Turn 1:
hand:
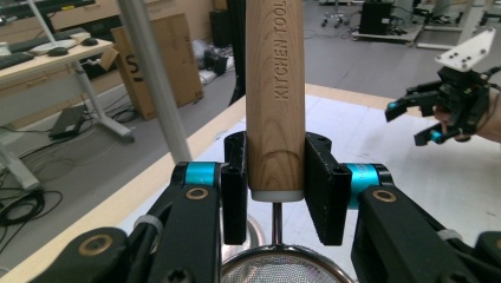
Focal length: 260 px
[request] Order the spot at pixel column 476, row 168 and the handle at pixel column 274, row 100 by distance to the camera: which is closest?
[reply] The handle at pixel column 274, row 100
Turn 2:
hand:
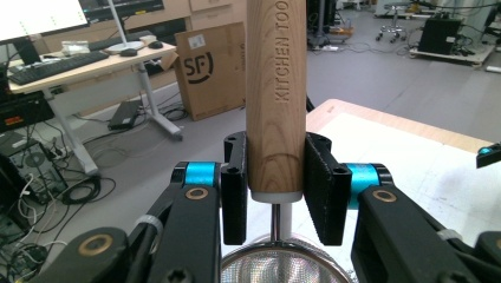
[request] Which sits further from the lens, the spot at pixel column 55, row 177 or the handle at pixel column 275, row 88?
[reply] The spot at pixel column 55, row 177
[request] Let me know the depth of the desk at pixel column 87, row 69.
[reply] Approximately 129 cm
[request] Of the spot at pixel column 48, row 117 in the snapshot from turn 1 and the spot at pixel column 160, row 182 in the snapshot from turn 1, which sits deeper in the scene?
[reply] The spot at pixel column 48, row 117 in the snapshot from turn 1
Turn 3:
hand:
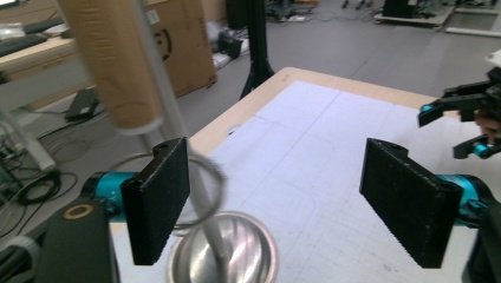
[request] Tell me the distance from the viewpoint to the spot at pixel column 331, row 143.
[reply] Approximately 50 cm
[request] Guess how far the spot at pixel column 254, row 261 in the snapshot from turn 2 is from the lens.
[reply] Approximately 9 cm
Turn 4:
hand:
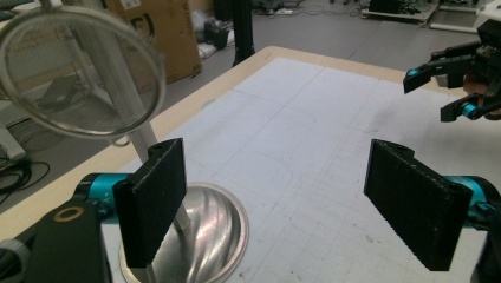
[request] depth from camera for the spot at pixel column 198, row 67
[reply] Approximately 206 cm
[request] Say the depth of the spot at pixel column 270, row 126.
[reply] Approximately 45 cm
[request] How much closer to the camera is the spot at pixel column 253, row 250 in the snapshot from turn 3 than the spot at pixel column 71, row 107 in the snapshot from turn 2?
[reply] 126 cm
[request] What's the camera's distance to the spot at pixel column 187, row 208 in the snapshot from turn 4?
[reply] Approximately 32 cm
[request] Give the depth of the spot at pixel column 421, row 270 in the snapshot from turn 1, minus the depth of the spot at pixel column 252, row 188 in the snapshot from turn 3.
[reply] -38 cm
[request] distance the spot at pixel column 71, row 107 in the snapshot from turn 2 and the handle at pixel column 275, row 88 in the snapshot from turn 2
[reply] Approximately 190 cm
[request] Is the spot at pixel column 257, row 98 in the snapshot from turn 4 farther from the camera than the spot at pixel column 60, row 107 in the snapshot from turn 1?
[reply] No
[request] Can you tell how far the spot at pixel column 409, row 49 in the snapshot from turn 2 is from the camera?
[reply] Approximately 298 cm
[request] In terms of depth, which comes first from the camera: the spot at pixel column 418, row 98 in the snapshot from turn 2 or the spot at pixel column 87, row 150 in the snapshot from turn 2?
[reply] The spot at pixel column 87, row 150 in the snapshot from turn 2
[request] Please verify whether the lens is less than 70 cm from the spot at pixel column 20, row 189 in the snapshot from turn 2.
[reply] No
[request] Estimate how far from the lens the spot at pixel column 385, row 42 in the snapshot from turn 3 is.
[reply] Approximately 245 cm
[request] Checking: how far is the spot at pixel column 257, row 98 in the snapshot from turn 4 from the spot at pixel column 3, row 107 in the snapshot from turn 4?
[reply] Approximately 219 cm
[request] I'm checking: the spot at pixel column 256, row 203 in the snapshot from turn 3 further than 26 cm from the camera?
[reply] Yes
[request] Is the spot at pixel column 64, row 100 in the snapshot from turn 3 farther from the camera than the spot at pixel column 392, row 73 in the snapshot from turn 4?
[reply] Yes
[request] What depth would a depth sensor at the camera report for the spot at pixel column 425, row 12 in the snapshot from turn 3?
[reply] Approximately 277 cm
